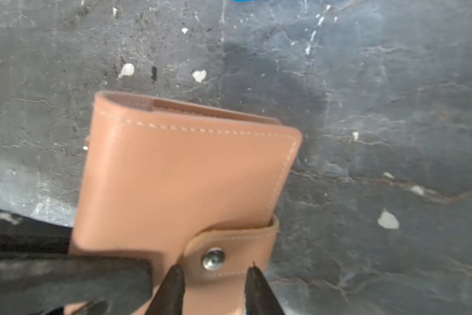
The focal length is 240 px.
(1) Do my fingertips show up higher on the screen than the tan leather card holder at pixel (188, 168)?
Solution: no
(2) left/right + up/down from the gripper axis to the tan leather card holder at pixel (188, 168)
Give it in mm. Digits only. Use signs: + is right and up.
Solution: -9, 49
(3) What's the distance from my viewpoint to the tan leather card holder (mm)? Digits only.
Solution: 73
